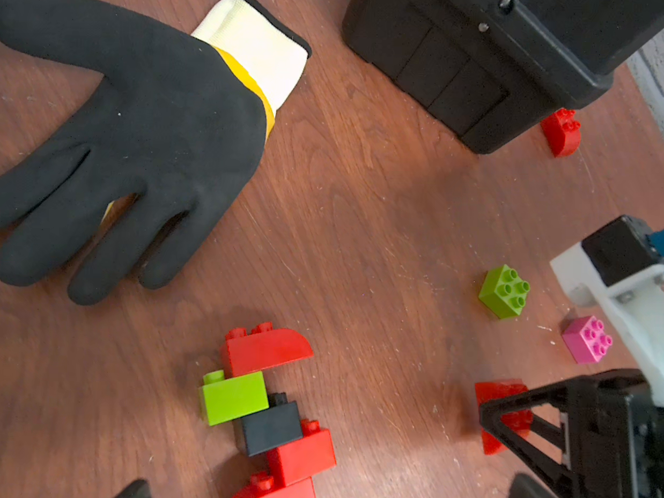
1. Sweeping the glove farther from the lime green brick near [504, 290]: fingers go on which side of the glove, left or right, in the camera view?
right
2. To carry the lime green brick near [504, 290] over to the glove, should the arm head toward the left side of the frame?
yes
